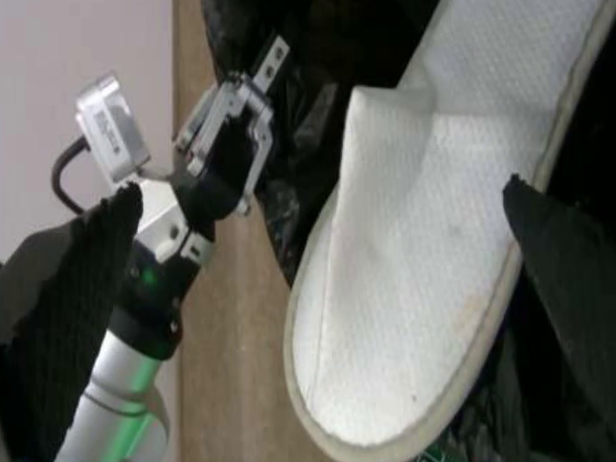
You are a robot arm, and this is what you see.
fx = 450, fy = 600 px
Depth to the point at (387, 433), please. Answer in cm. -> 21.2
Give me the direct distance from the point at (115, 104) to the point at (393, 317). Answer in cm. -> 17.1
How far does the point at (115, 104) lie from the point of view of this shot, in cm? -> 23.9
